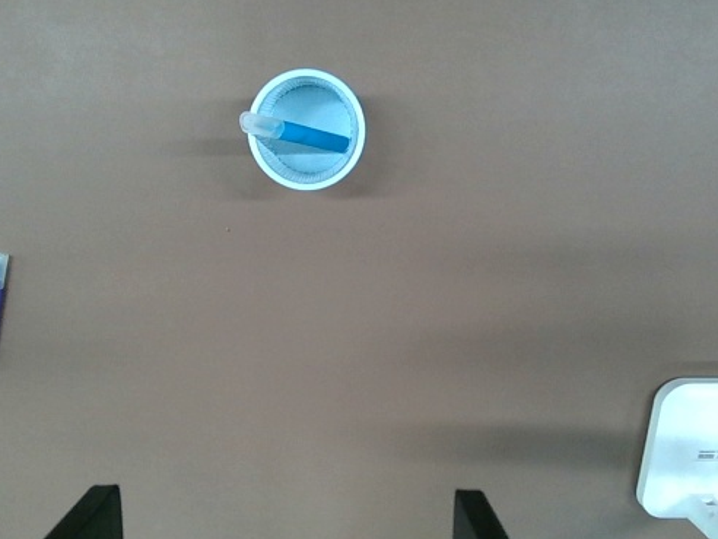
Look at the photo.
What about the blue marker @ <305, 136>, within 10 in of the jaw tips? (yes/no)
no
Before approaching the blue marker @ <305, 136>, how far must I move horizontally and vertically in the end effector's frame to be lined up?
left 0.3 in and up 6.1 in
